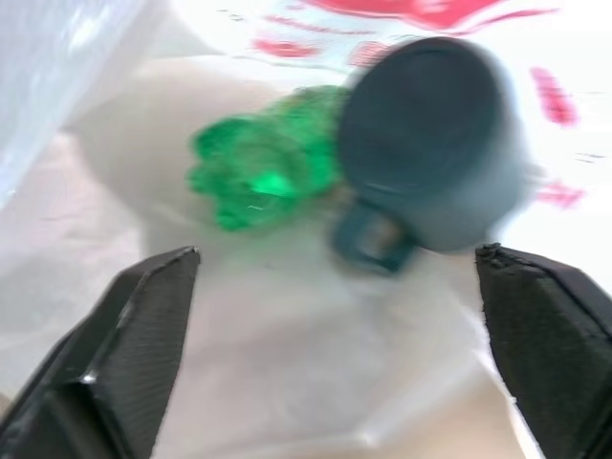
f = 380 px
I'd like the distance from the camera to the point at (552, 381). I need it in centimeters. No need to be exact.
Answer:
It's 7 centimeters away.
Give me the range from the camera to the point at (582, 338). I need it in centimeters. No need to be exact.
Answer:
That's 6 centimeters.
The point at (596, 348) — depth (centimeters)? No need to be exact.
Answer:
About 6 centimeters from the camera.
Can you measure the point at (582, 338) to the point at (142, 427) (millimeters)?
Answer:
About 78 millimeters.
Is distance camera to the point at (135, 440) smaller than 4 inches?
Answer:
yep
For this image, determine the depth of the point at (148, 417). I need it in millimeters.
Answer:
Around 70 millimeters.
